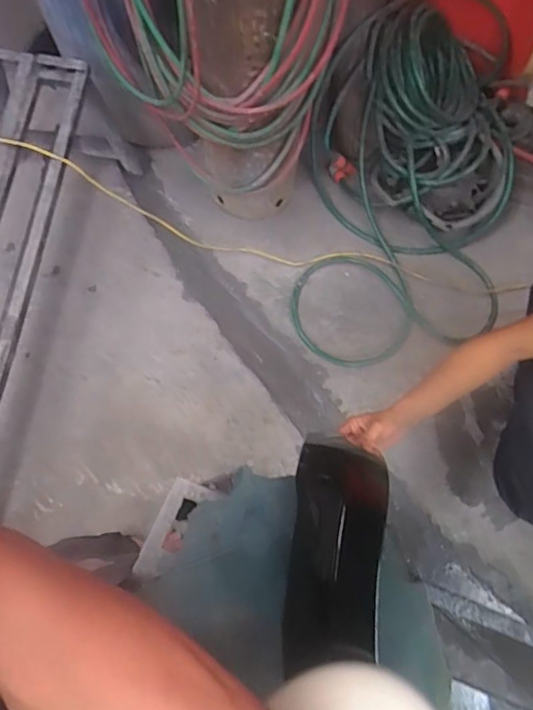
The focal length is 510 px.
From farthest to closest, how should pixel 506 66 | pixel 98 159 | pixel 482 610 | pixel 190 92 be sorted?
pixel 98 159, pixel 506 66, pixel 482 610, pixel 190 92

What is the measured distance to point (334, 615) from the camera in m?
0.62

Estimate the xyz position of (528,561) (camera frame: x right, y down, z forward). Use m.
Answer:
(0.592, 0.468, 1.133)

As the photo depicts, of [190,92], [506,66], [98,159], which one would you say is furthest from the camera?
[98,159]

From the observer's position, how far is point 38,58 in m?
1.13

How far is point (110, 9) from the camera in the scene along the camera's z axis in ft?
3.48

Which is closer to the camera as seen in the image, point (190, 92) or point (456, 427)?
point (190, 92)

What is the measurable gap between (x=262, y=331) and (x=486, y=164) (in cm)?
67.6

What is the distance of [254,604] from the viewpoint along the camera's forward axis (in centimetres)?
66.0

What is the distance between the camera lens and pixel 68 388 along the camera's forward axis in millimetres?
1334

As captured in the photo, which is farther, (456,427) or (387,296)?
(387,296)

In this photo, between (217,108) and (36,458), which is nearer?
(217,108)

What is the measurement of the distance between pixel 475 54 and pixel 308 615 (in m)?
1.27

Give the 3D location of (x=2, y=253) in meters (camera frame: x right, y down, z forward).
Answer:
(-0.725, -0.278, 1.429)

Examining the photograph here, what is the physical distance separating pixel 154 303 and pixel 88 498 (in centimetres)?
52.9

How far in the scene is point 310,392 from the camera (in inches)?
51.10

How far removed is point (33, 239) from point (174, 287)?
1.296 ft

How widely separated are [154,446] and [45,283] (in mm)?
535

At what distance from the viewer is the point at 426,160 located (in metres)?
1.30

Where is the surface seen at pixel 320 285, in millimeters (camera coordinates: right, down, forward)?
(143, -181, 1359)

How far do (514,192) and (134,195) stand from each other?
39.62 inches

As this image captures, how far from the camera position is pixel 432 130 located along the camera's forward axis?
1.25 meters

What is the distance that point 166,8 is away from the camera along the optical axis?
102.1 centimetres
